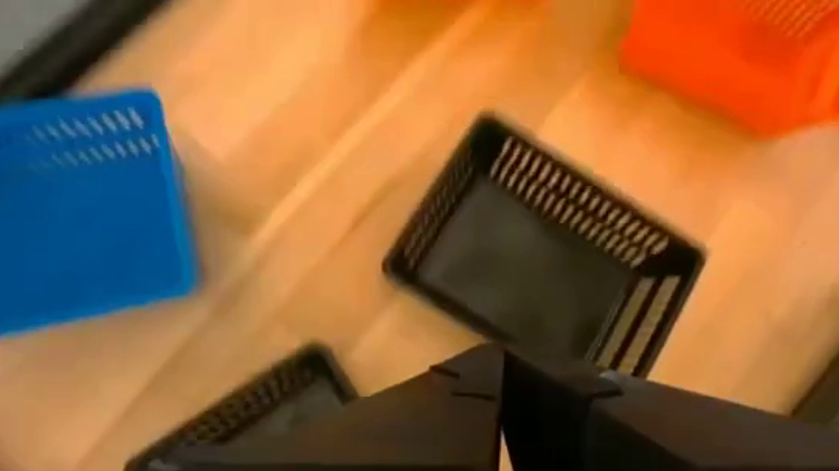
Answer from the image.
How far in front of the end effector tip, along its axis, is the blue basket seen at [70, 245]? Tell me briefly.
19.2 cm forward.
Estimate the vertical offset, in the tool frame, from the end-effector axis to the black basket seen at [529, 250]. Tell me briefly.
It's 4.0 cm down in the gripper's frame.
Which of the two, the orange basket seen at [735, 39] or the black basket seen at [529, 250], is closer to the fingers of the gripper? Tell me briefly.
My pick is the black basket.
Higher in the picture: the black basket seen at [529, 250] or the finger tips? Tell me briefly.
In the picture, the black basket seen at [529, 250] appears higher than the finger tips.
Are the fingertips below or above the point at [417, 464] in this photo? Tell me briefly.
In the photo, the fingertips are above the point at [417, 464].
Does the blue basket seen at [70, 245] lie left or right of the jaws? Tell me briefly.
Pretty sure it's left.
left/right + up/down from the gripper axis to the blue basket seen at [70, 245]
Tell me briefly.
Move 23.9 cm left and 2.5 cm down.
